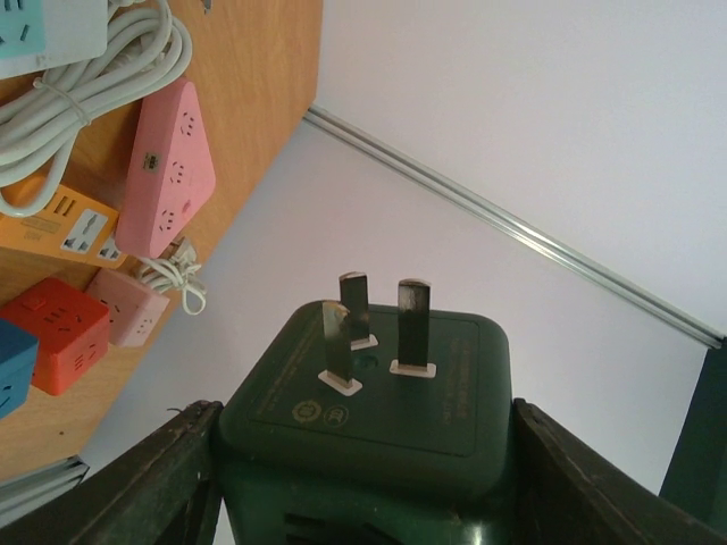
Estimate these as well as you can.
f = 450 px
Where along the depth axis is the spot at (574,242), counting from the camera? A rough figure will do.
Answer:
Around 86 cm
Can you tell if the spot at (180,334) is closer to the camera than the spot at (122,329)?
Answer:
No
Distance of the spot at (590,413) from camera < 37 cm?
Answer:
No
